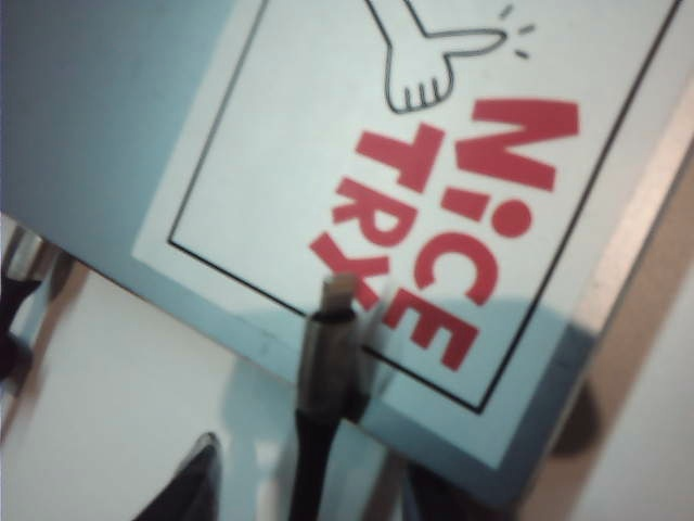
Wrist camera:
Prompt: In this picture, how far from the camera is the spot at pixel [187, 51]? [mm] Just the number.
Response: 115

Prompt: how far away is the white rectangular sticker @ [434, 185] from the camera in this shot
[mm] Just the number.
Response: 90

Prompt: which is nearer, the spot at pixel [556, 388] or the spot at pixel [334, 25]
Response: spot at pixel [556, 388]

